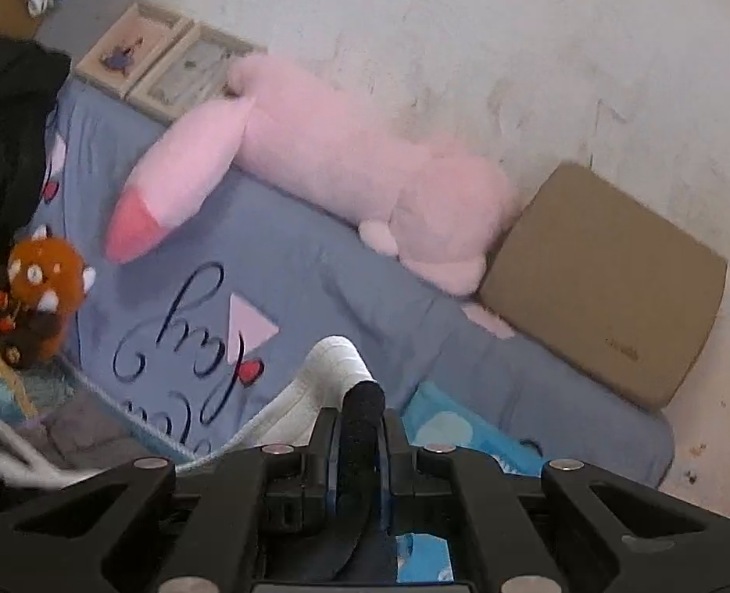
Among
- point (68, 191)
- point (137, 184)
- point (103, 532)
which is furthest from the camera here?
point (68, 191)

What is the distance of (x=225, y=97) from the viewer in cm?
108.4

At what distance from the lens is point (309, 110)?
3.285 feet

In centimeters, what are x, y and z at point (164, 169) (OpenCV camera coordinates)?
(-33.3, -21.1, 91.0)

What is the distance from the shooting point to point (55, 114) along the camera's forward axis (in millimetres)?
1108

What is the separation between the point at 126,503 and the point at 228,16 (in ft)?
4.385

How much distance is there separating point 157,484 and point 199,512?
1.0 centimetres

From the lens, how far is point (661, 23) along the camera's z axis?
3.106 ft

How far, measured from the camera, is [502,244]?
0.943 meters

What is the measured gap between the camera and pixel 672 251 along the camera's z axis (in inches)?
34.52

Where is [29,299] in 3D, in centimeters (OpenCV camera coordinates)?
(-54.5, 0.7, 83.3)

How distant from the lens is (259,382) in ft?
3.002

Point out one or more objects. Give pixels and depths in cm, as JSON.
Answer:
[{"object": "grey-blue bed sheet", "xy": [362, 290], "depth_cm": 91.9}]

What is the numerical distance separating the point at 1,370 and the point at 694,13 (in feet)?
4.675

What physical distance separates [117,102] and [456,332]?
0.856 metres

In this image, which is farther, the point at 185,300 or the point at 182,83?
the point at 182,83

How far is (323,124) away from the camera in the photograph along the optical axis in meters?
0.995

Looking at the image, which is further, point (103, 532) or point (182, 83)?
point (182, 83)
